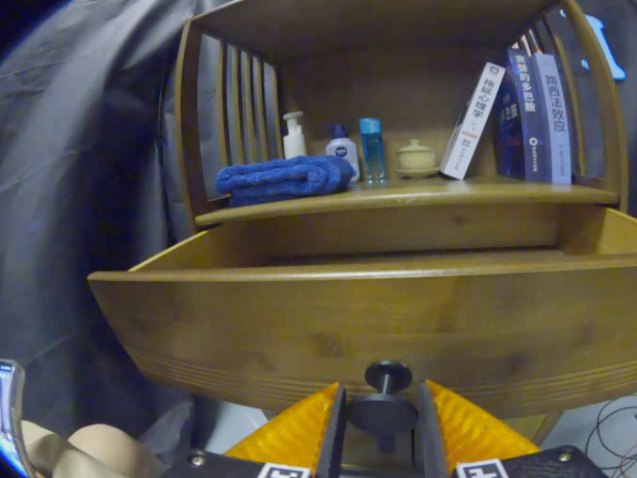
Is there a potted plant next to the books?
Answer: No, there isn't one.
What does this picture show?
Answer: A gripper with orange fingers is at the knob of an open wooden drawer, below a shelf holding a blue towel, bottles, a small lidded cup and some books.
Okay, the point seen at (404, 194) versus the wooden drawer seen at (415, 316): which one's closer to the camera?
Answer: The wooden drawer.
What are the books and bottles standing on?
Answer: They are standing on a wooden shelf.
